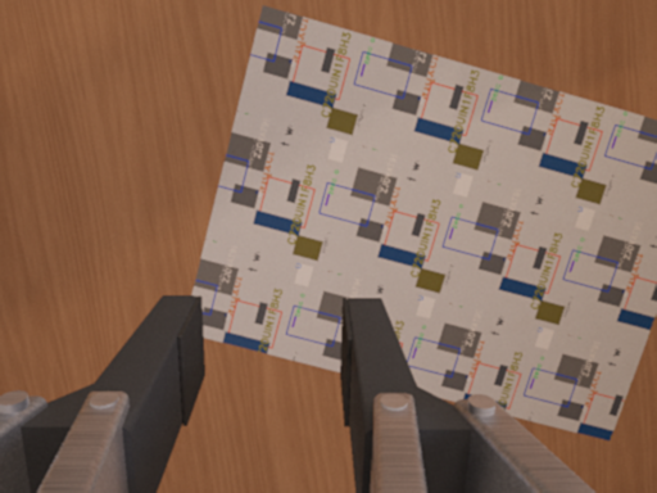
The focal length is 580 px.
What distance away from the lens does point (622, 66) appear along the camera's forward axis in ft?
1.170

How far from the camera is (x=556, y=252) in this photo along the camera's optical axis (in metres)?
0.373

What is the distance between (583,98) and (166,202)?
268 mm

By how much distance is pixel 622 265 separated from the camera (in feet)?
1.232

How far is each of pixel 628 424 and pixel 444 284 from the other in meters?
0.161

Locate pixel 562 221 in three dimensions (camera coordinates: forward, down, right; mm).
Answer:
(370, -16, 150)

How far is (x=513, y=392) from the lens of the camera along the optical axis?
387 mm

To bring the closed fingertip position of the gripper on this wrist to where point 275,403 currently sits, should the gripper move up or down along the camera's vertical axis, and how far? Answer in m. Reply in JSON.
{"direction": "down", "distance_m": 0.081}

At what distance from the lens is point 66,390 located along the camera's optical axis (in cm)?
38.1

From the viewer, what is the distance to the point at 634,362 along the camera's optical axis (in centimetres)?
38.6

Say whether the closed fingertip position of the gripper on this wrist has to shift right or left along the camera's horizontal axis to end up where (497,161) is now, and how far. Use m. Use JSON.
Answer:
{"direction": "right", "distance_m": 0.121}

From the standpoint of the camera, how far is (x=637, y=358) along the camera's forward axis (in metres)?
0.385

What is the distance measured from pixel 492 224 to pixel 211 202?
179 mm

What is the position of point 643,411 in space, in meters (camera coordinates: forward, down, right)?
(0.391, 0.112, 0.213)

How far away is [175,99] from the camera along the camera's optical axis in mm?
354

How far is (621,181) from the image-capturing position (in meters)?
0.367

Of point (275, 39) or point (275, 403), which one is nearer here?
point (275, 39)

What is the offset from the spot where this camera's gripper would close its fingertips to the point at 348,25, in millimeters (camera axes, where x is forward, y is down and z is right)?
(197, -158, 27)

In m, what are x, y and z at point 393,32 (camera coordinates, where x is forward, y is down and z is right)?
(0.351, -0.130, 0.039)

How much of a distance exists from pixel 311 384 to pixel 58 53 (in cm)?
25.9

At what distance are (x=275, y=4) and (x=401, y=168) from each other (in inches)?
4.91

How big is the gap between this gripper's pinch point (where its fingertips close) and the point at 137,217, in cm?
24.0

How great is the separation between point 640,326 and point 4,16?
17.48 inches
